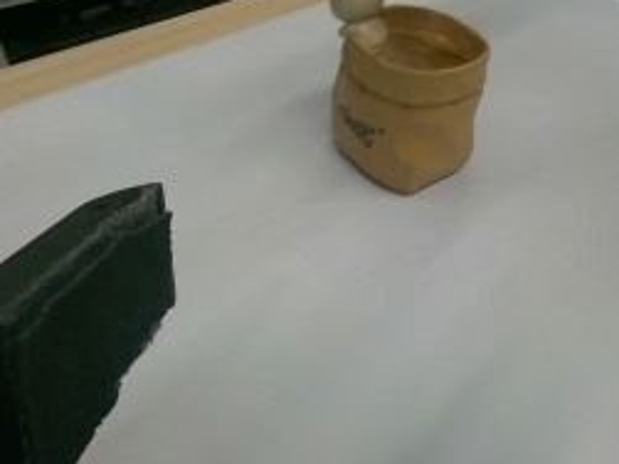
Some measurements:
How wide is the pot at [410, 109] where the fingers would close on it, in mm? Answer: Approx. 77 millimeters
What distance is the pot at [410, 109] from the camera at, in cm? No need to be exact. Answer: Approx. 26 centimeters
